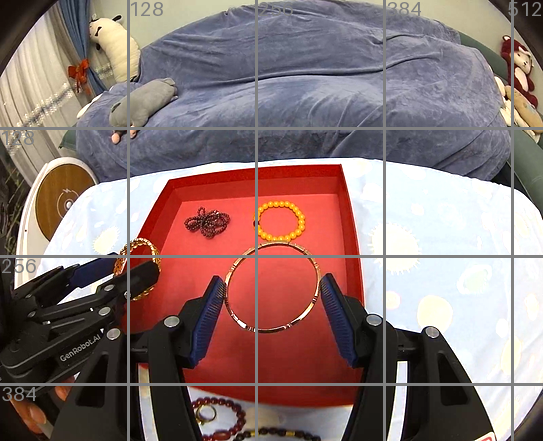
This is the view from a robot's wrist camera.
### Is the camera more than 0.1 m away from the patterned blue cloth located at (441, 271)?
yes

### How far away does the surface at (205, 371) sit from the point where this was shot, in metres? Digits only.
0.160

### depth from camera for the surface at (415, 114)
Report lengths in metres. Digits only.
0.528

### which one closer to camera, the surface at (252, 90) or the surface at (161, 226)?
surface at (161, 226)

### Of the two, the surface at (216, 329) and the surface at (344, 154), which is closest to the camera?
surface at (216, 329)

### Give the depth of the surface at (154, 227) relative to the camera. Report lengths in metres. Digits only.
0.247

